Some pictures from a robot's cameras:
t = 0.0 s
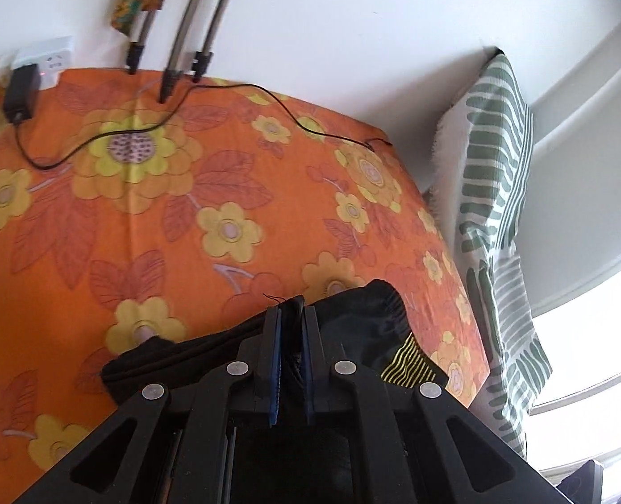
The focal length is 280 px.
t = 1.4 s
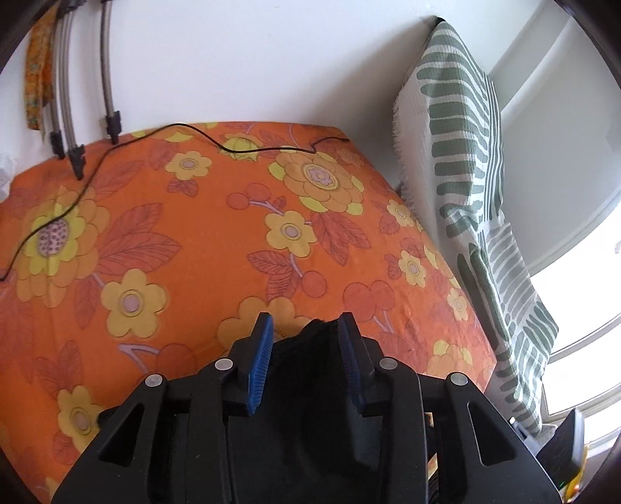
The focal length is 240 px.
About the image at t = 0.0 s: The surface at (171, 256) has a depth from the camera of 23 centimeters.
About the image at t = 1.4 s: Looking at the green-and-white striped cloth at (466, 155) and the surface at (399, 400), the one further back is the green-and-white striped cloth at (466, 155).
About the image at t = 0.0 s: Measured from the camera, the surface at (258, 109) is 40 centimeters away.
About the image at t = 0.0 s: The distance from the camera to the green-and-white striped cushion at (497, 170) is 52 centimeters.
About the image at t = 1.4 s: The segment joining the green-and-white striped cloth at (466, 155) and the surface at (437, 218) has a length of 16 centimeters.
